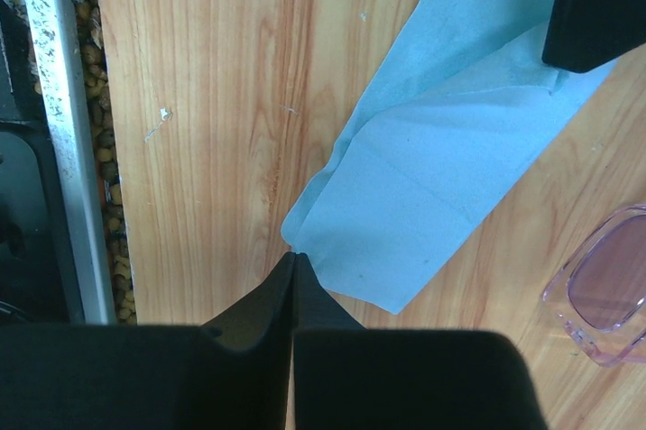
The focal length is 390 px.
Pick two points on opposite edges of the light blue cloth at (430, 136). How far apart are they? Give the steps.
Physical size ≈ 6.6 cm
Endpoints: (370, 84), (501, 197)
Size in pixels = √((501 − 370)² + (197 − 84)²) = 173 px
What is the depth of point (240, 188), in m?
0.154
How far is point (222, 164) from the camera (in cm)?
15.0
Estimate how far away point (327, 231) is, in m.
0.157
